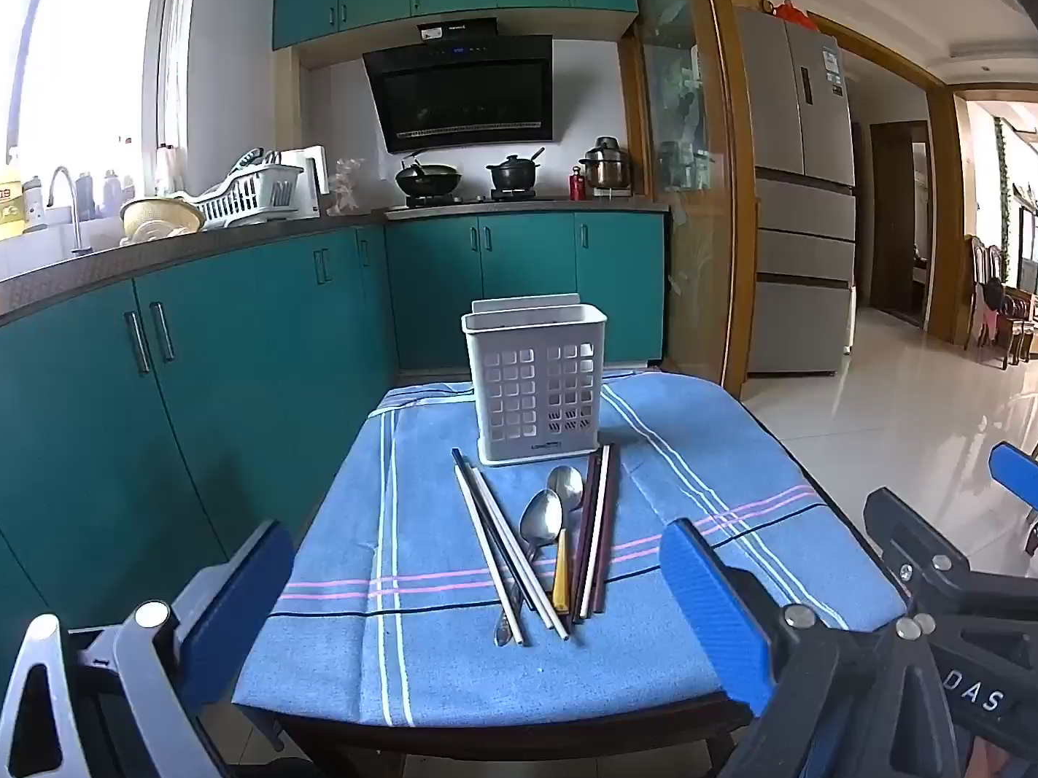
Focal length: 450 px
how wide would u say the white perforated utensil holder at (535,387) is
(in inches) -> Maybe 5 in.
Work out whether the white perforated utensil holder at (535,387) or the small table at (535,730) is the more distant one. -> Probably the white perforated utensil holder.
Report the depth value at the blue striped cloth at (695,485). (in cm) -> Its depth is about 43 cm.
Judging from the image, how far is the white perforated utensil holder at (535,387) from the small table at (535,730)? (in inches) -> Somewhere around 13 in.
